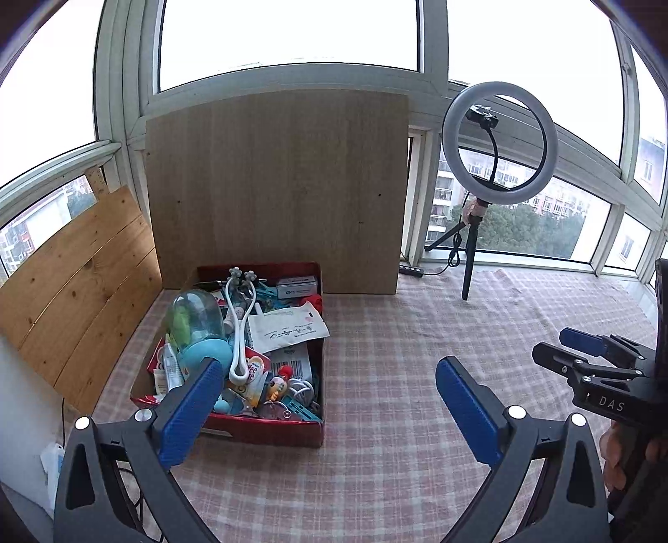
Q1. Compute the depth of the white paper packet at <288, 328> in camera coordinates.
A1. 32.1cm

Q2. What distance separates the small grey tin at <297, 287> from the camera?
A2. 41.2cm

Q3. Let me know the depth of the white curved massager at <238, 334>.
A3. 31.4cm

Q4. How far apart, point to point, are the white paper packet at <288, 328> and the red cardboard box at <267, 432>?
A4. 13.4cm

